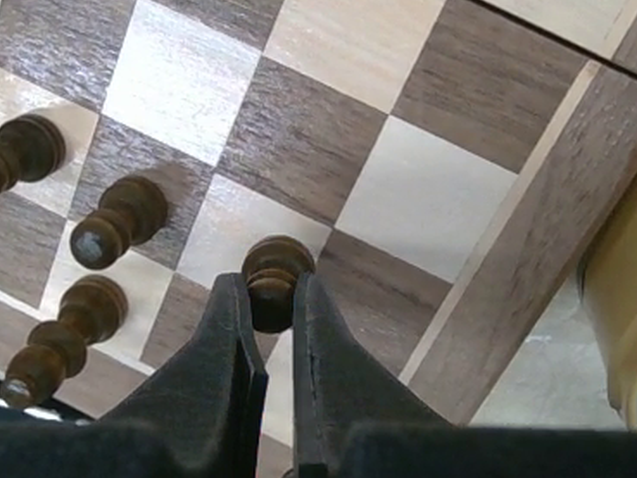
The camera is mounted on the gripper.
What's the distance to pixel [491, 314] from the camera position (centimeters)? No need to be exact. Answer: 18
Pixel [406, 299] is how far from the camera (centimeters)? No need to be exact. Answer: 18
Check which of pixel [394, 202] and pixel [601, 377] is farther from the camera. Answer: pixel [601, 377]
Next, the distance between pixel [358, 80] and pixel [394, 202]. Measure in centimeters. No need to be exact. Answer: 3
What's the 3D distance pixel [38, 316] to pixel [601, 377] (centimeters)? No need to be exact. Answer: 15
